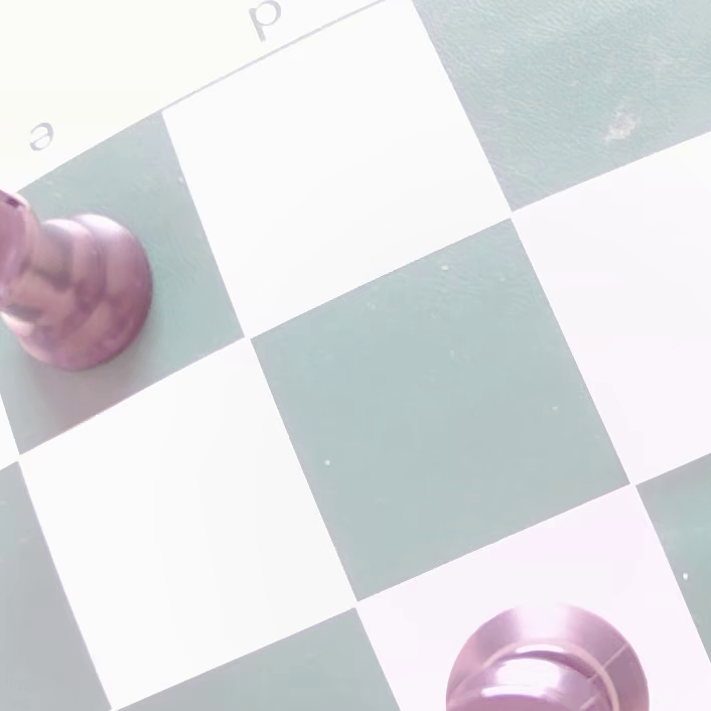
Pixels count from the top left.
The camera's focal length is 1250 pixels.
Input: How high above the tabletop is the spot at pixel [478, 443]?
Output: ~0.000 m
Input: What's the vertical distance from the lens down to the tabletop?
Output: ~0.154 m
